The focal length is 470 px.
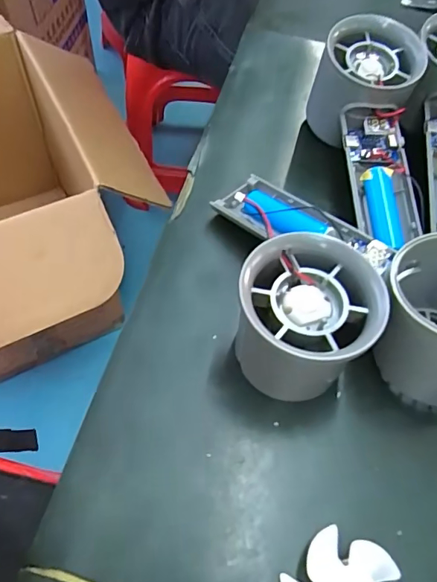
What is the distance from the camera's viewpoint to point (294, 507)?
189 mm

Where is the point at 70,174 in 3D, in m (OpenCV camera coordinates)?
(-0.365, -0.288, 1.142)

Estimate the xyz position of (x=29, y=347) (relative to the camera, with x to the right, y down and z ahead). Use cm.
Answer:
(-36.7, 10.9, 91.1)

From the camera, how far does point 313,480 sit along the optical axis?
0.195m

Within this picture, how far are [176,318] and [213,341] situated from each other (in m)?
0.021

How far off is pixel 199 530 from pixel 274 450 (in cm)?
4.4

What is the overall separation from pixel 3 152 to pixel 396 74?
104.8 centimetres

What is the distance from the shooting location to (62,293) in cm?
64.4

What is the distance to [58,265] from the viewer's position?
2.093ft

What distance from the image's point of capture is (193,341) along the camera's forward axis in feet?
0.730

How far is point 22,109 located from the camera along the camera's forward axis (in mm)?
1019

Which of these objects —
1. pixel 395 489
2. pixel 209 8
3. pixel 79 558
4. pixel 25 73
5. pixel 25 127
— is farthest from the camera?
pixel 25 127

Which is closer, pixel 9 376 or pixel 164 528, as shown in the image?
pixel 164 528

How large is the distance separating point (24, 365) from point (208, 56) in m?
0.689

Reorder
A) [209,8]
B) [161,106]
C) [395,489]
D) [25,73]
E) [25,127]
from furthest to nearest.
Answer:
[161,106] → [25,127] → [25,73] → [209,8] → [395,489]

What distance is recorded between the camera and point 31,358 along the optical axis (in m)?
0.942

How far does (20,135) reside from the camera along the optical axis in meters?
1.068

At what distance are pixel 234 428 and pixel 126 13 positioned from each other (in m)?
0.788

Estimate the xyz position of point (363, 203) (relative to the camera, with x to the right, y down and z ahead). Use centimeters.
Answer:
(8.3, -5.0, 26.4)

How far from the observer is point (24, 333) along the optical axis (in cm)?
64.0

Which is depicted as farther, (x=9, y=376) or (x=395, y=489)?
(x=9, y=376)

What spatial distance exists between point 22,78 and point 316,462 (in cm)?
102.1
